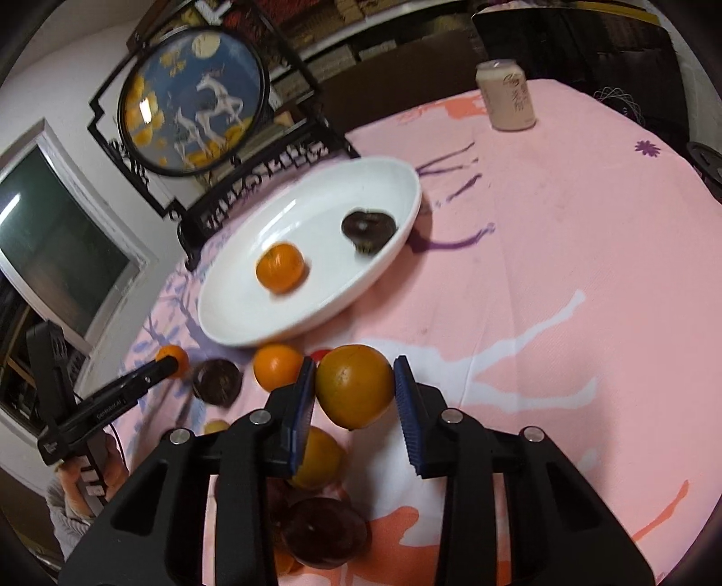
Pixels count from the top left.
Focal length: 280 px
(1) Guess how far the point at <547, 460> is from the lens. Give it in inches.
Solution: 2.0
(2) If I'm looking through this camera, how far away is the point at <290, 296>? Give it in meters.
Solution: 0.243
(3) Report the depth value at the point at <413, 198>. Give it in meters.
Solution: 0.208
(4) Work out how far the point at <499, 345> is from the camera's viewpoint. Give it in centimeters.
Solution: 13.4
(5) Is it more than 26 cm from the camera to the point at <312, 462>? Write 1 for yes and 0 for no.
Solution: 0
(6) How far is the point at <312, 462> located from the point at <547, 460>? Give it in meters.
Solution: 0.101
